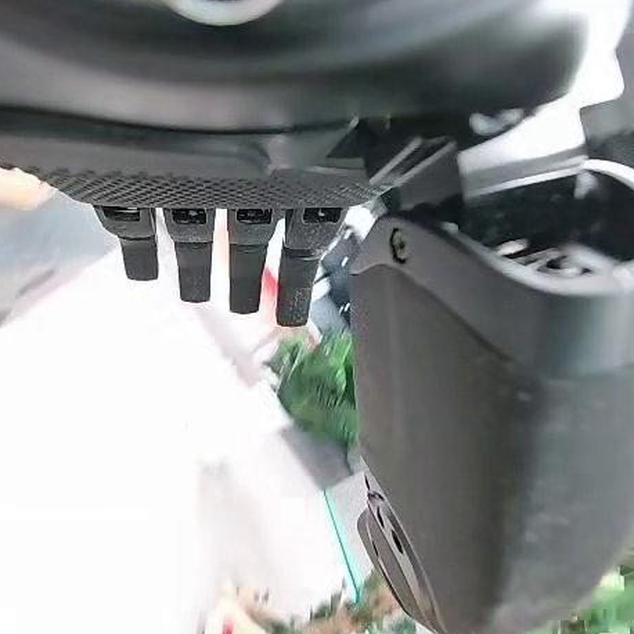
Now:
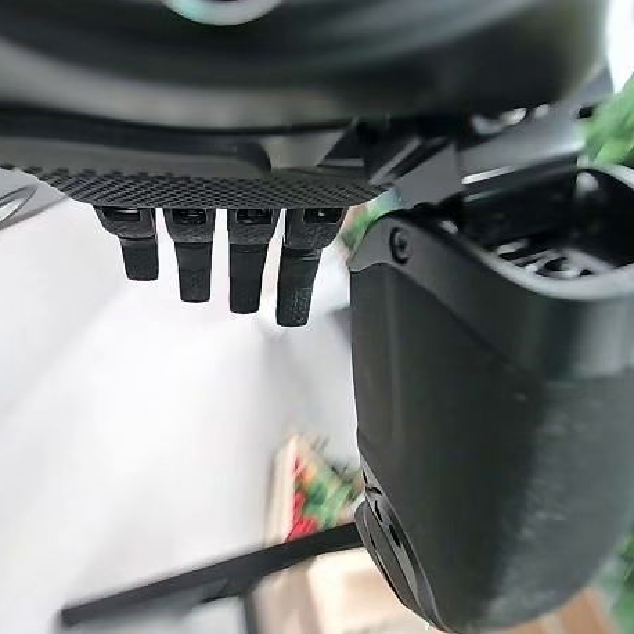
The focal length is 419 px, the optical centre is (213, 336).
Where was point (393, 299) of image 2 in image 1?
on the gripper
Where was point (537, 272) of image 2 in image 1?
on the gripper
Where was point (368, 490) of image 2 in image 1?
on the gripper
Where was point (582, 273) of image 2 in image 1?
on the gripper
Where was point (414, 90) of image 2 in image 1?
on the gripper
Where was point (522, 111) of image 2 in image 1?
on the gripper
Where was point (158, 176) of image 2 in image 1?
on the gripper
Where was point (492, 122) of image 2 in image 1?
on the gripper
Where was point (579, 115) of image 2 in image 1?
on the gripper
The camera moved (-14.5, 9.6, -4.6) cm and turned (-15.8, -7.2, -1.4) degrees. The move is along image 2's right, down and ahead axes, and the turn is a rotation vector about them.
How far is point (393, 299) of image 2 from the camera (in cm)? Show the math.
Match in image 1: it moves with the camera, so can't triangulate
Estimated depth ≈ 6.9 cm
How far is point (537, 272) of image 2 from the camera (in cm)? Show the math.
Match in image 1: it moves with the camera, so can't triangulate
Estimated depth ≈ 4.9 cm
